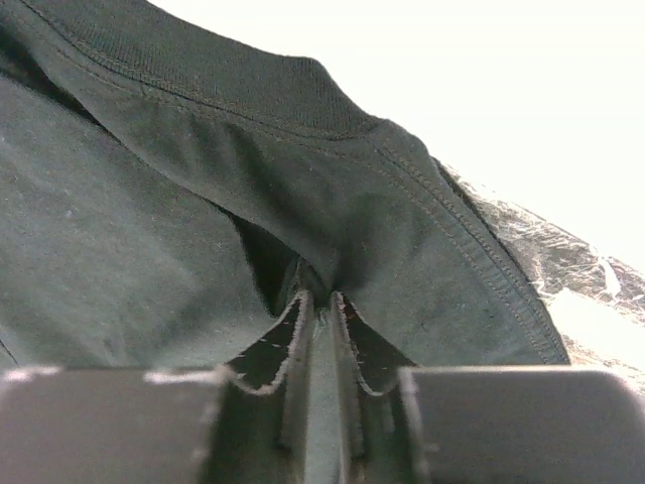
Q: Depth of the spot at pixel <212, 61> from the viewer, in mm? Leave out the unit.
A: 138
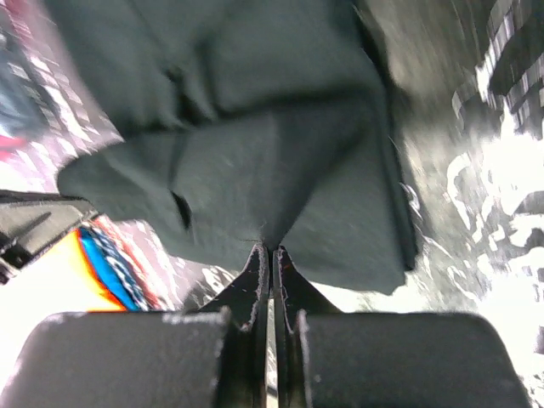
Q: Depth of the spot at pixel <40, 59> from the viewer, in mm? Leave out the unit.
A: 351
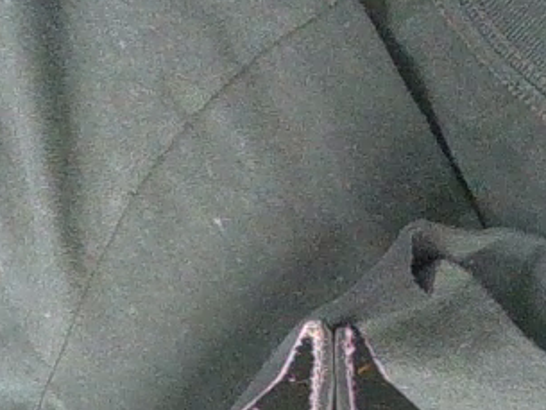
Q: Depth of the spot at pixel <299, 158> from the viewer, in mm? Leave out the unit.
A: 208
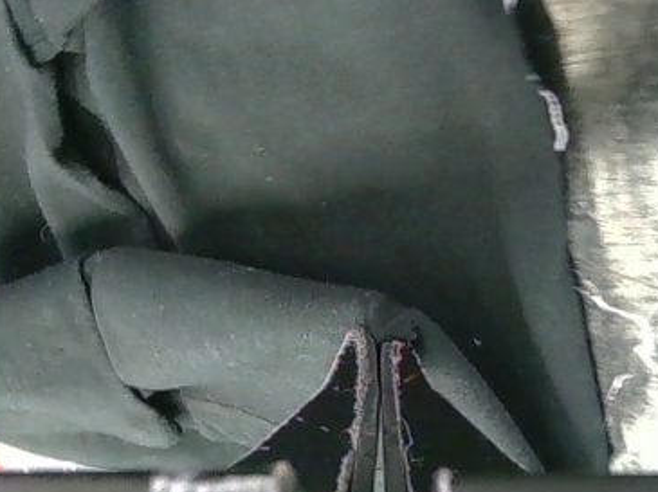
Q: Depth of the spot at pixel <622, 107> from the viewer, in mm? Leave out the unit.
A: 144
